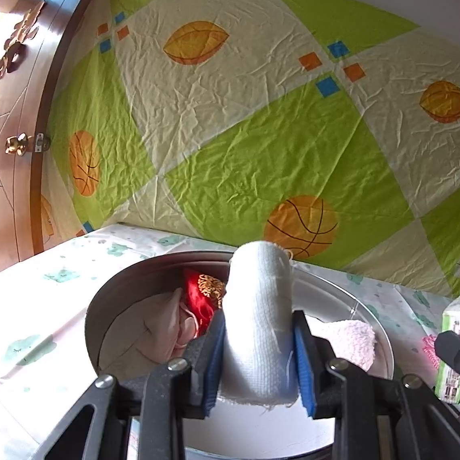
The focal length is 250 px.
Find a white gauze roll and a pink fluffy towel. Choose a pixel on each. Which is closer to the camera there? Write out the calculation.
White gauze roll: at (260, 374), depth ≈ 8.8 cm
Pink fluffy towel: at (351, 339), depth ≈ 20.2 cm
Compare the depths: 8.8 < 20.2
Answer: white gauze roll
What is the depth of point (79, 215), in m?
0.555
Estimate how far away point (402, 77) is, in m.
0.345
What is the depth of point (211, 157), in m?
0.450
